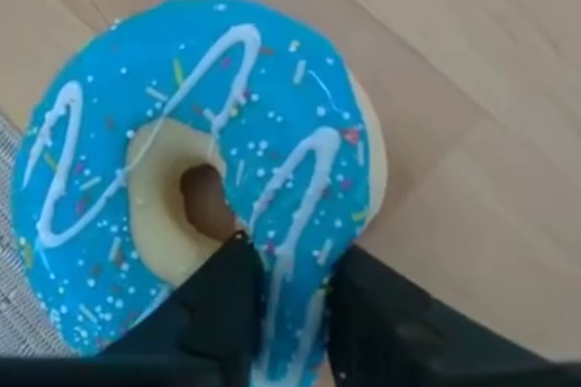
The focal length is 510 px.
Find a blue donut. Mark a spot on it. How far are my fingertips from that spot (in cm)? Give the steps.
Where the fingertips would meet: at (289, 269), depth ~ 10.9 cm
Blue donut: at (93, 198), depth ~ 10.3 cm
Forward = object depth - fingertip depth = 10.3 - 10.9 = -0.6 cm
Right of the fingertips ~ -4.0 cm
Down from the fingertips ~ -1.5 cm
Distance = sqrt(forward**2 + right**2 + down**2) = sqrt((-0.6)**2 + (-4.0)**2 + (-1.5)**2) = 4.3 cm
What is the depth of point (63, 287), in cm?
10.3
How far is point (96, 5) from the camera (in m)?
0.134
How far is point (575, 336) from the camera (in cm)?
11.2
